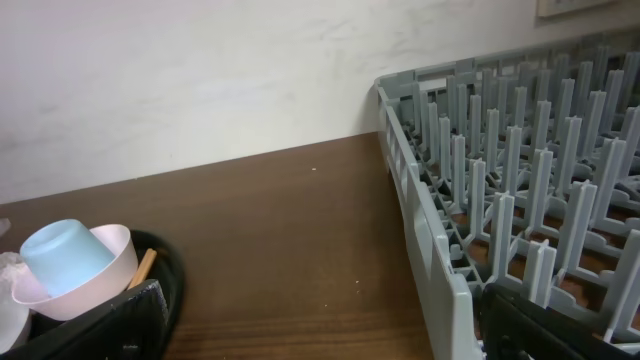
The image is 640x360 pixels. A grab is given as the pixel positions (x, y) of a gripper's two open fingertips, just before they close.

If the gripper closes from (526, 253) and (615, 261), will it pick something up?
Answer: No

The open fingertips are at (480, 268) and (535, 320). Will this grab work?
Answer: No

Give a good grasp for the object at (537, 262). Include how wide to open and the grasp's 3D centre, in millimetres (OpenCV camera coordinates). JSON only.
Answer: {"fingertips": [[497, 268], [585, 288]], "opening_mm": 48, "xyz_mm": [145, 65, 210]}

